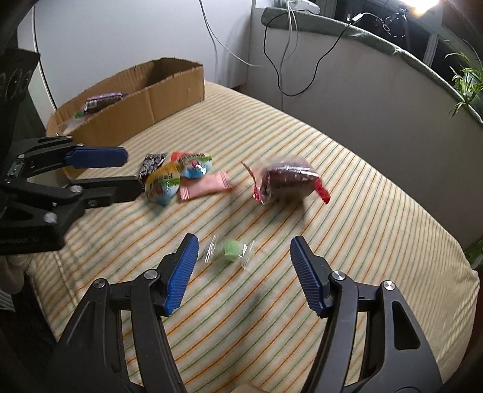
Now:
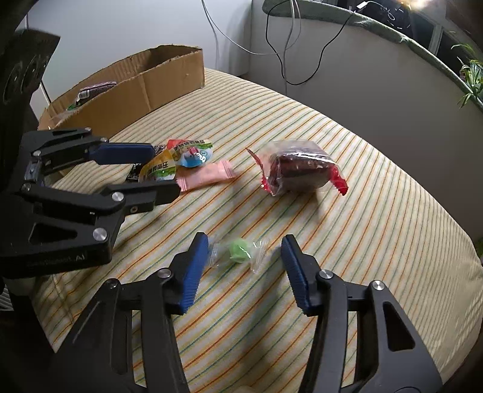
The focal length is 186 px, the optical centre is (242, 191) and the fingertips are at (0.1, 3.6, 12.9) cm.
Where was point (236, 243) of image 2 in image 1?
[231, 243]
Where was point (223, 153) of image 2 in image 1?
[221, 166]
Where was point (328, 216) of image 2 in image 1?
[313, 222]
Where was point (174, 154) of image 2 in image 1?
[178, 166]
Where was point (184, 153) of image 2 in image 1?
[187, 166]
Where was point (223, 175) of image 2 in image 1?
[220, 185]
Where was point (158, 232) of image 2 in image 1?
[163, 235]
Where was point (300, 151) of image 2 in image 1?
[288, 165]
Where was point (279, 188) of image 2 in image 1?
[268, 197]
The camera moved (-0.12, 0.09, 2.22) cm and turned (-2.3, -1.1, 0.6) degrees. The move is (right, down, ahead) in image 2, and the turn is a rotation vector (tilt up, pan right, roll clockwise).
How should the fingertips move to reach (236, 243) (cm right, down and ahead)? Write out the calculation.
In image 1: (231, 243)
Lens distortion: small
With the camera's turn undone = (231, 243) rotated by (2.3, 1.1, -0.6) degrees = (235, 235)
Parallax in y = 235 − 243 = -8 px, too small to triangulate
Depth ≈ 11.5 cm
Right of the camera = (x − centre x) × depth ÷ focal length = (236 − 242) × 11.5 ÷ 186 = -0.4 cm
Down from the camera = (y − centre y) × depth ÷ focal length = (243 − 191) × 11.5 ÷ 186 = 3.2 cm
Offset = (right, down, depth) − fingertips = (-0.4, 3.2, 11.5) − (0.1, 3.6, 12.9) = (-0.5, -0.4, -1.4) cm
Would closing now pinch that exact spot? yes
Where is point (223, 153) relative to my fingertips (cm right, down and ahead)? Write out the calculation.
In image 1: (221, 166)
Lens distortion: small
With the camera's turn undone = (221, 166) rotated by (2.3, 1.1, -0.6) degrees = (224, 159)
Parallax in y = 159 − 153 = 6 px, too small to triangulate
Depth ≈ 17.2 cm
Right of the camera = (x − centre x) × depth ÷ focal length = (223 − 242) × 17.2 ÷ 186 = -1.8 cm
Down from the camera = (y − centre y) × depth ÷ focal length = (153 − 191) × 17.2 ÷ 186 = -3.5 cm
Offset = (right, down, depth) − fingertips = (-1.8, -3.5, 17.2) − (0.1, 3.6, 12.9) = (-1.9, -7.1, 4.3) cm
Would closing now pinch that exact spot? no
